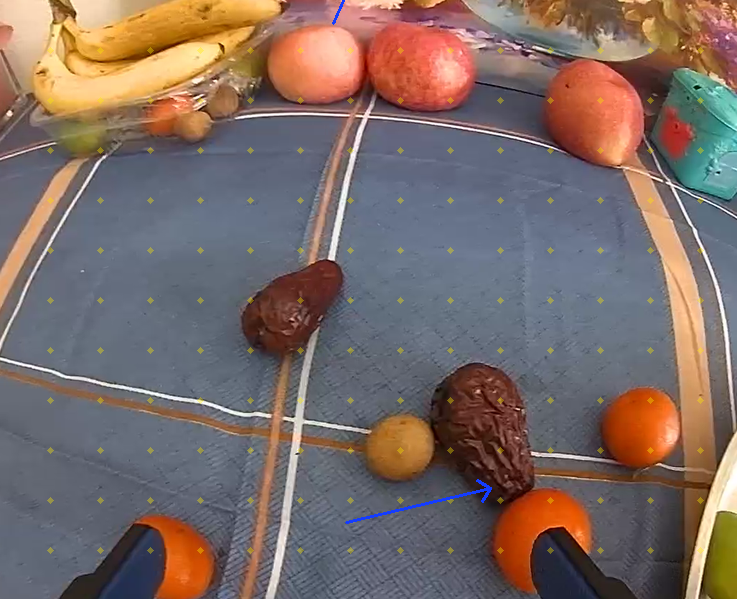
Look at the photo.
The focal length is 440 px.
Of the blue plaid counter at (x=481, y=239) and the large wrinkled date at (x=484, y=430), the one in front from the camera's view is the large wrinkled date.
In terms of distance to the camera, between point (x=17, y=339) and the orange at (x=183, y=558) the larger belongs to point (x=17, y=339).
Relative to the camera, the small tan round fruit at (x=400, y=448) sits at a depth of 0.15 m.
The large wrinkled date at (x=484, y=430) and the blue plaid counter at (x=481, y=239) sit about 0.11 m from each other.
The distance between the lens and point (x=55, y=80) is 0.25 m.
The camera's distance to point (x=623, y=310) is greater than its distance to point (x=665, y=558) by 0.07 m.
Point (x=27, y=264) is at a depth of 0.24 m.
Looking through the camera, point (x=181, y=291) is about 0.22 m away.
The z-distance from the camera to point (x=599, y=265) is 0.22 m.
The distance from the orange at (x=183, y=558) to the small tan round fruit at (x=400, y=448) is 0.09 m.
